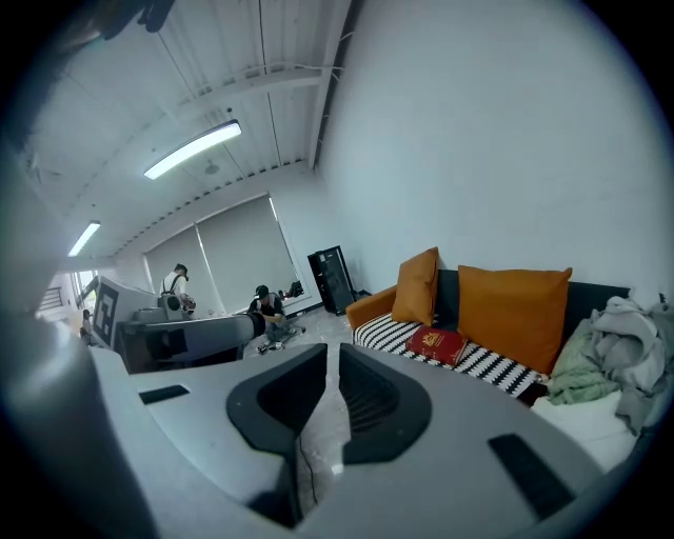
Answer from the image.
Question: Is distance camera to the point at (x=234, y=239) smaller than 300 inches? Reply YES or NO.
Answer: YES

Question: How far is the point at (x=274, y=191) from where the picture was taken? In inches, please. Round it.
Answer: 106

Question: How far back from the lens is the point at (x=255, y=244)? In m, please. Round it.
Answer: 2.83

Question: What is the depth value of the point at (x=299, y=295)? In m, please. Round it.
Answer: 2.98

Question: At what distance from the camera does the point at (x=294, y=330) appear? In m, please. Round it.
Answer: 2.32

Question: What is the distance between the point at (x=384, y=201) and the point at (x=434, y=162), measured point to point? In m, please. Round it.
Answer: 0.64

